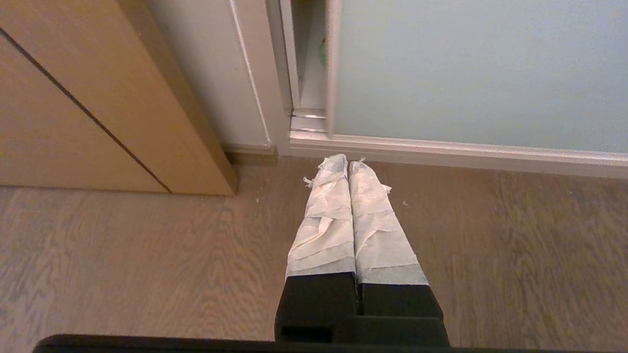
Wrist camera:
Q: Depth reading at the door at (466, 73)?
A: I'd say 0.543m.
Q: Roughly how far is the spot at (561, 138) from the door at (466, 73) in the actual scene?
A: 0.324m
Q: Range to the spot at (508, 47)?
A: Its depth is about 0.488m.
Q: need distance the spot at (589, 140) to the spot at (58, 69)
A: approx 0.967m
Q: Tell me the distance between the camera and the spot at (293, 165).
A: Maybe 0.805m.
